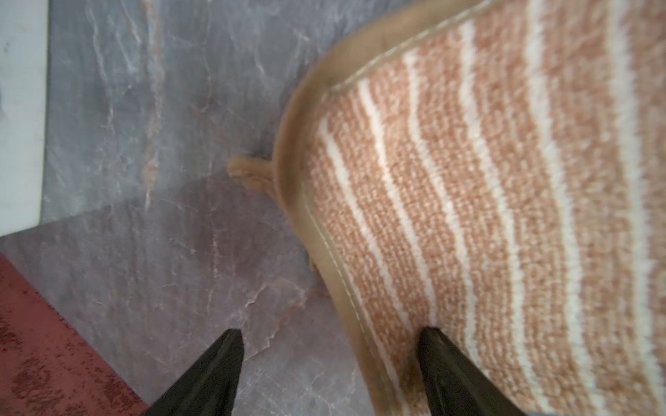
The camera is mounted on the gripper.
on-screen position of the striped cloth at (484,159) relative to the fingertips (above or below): above
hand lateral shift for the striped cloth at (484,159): right 4 cm
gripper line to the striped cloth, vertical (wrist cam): up 7 cm
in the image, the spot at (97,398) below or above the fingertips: below
